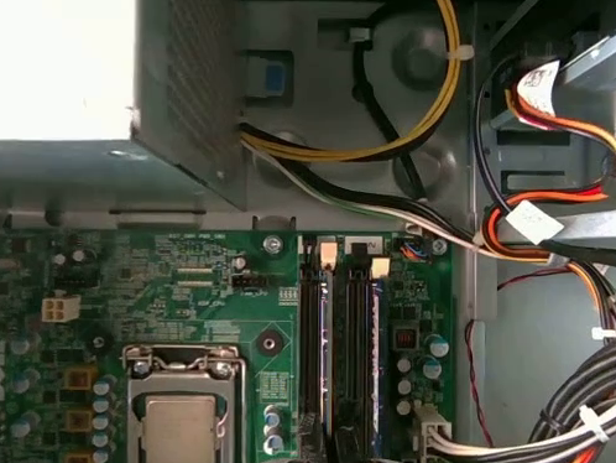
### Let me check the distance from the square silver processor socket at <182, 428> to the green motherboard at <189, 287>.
Close to 6.0 cm.

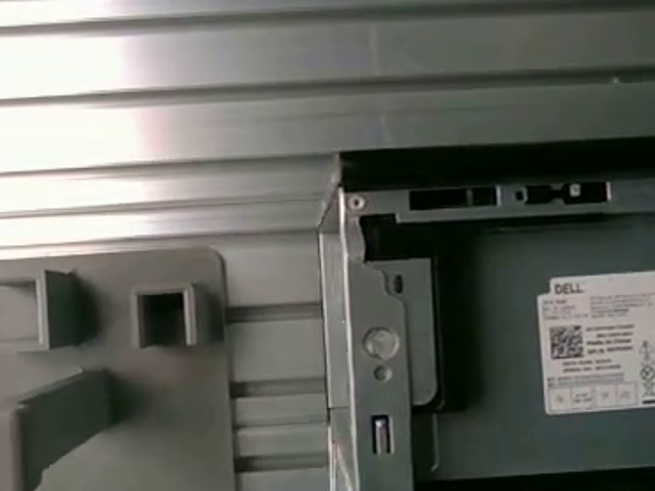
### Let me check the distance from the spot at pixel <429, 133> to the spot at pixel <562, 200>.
Close to 17.7 cm.

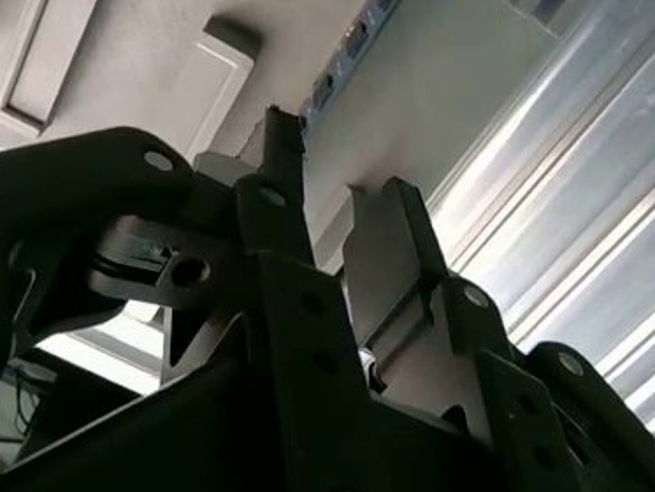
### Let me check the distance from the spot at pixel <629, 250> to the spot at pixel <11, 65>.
Close to 21.5 cm.

